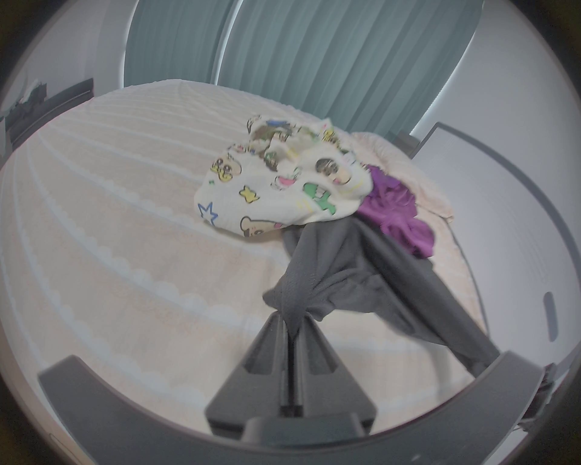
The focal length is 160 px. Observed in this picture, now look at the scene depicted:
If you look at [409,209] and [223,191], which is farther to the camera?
[409,209]

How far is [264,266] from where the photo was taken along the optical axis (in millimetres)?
165

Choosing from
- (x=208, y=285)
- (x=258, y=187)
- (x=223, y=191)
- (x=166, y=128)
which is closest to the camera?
(x=208, y=285)

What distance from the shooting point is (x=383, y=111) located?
3.338 ft

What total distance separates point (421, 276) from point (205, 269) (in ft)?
0.768

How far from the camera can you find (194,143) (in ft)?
0.835

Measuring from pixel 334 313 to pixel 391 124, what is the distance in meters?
1.651

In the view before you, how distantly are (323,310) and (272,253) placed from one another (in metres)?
0.082

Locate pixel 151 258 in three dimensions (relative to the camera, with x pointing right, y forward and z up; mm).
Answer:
(-137, 123, -26)

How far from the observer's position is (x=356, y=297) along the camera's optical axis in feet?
0.519

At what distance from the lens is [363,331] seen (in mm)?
156

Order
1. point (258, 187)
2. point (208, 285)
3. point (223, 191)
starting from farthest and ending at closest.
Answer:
point (258, 187) > point (223, 191) > point (208, 285)

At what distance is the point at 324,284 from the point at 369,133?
1.107 metres

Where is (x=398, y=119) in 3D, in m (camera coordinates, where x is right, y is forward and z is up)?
(0.963, 1.026, 1.004)

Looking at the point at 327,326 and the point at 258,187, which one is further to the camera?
the point at 258,187

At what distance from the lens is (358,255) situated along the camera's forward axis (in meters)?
0.191

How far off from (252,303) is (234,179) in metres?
0.136

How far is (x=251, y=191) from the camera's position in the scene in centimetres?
17.0

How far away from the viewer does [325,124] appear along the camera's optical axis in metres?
0.224

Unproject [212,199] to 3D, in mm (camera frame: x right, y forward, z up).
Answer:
(-80, 149, 34)

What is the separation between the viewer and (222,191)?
0.157 meters

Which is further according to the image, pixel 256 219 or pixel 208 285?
pixel 256 219

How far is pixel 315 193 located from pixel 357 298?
5.13 inches
